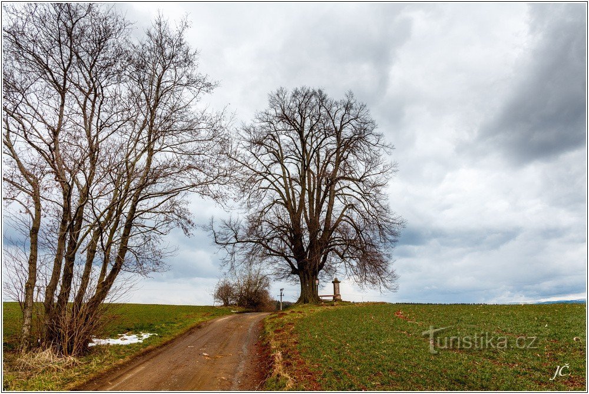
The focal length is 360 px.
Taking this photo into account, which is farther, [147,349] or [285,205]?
[285,205]

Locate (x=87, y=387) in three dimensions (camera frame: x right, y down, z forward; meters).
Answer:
(-4.41, 4.06, 7.61)

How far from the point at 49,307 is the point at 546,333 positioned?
13.6 metres

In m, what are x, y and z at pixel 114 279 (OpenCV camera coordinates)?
(-5.74, 2.62, 11.40)

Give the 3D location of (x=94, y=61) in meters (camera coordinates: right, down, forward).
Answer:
(-6.81, -4.62, 12.17)

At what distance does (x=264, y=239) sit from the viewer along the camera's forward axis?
2400 cm

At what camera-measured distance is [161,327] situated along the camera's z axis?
15.7 metres

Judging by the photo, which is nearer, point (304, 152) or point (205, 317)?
point (205, 317)

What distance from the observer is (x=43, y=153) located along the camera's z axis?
10367 mm

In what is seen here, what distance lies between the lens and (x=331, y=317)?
15961 millimetres

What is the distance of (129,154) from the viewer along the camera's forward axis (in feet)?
39.0

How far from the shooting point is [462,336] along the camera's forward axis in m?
10.1

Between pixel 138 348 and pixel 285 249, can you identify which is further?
pixel 285 249

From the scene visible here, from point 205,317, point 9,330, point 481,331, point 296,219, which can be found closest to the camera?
point 481,331

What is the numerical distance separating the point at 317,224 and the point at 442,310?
1054 centimetres

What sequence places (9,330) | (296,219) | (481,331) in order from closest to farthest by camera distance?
1. (481,331)
2. (9,330)
3. (296,219)

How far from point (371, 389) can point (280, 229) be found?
18228 millimetres

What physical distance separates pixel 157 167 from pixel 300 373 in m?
7.70

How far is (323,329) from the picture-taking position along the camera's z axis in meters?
13.0

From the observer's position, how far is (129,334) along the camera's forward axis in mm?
13586

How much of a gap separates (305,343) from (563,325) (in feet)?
24.9

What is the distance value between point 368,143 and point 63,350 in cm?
2197

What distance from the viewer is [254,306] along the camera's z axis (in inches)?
1394
